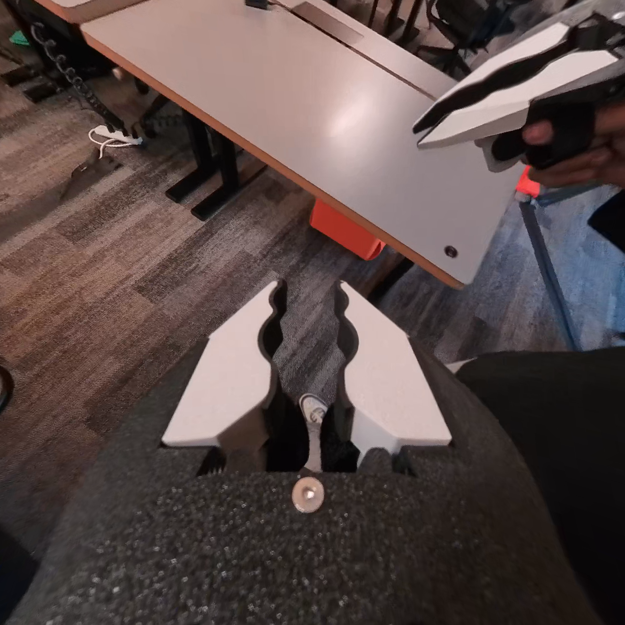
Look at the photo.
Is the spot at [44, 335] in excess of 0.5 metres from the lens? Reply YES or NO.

YES

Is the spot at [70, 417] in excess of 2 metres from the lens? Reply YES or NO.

NO

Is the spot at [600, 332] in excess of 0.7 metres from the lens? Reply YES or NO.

YES

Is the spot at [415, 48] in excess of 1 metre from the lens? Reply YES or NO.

YES

